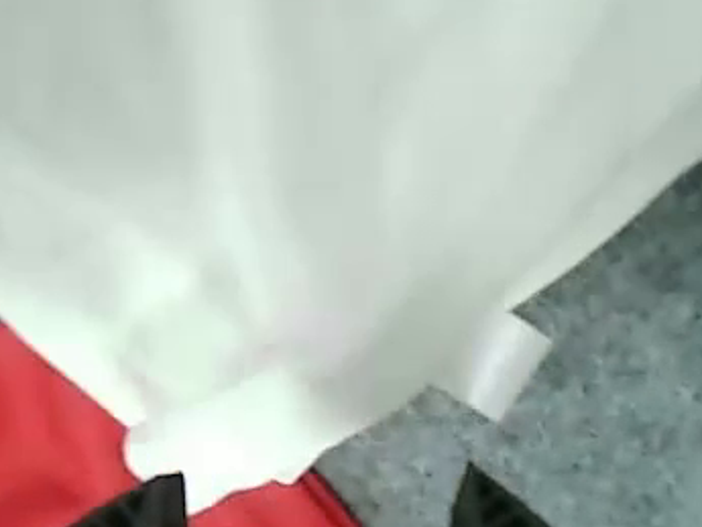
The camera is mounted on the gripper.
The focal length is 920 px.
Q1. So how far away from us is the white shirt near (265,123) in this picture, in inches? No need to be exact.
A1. 6 inches

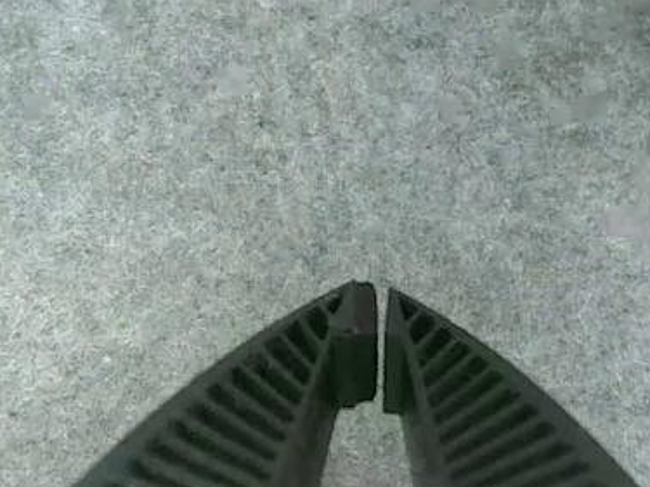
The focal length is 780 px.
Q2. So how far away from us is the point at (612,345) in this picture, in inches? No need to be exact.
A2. 10 inches

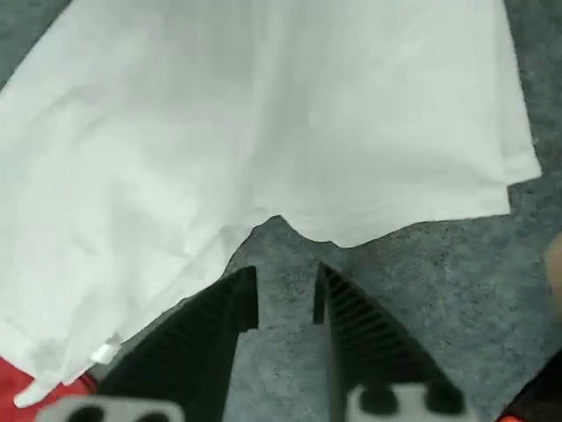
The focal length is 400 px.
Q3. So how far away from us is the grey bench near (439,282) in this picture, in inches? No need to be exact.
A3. 9 inches

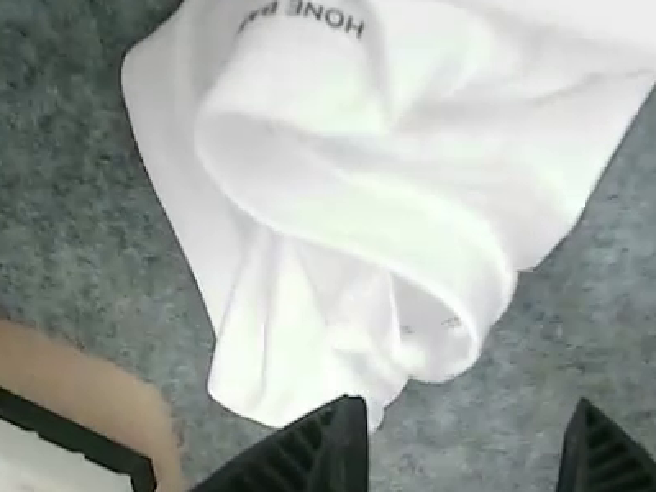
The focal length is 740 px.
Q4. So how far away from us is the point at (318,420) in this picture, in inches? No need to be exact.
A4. 5 inches

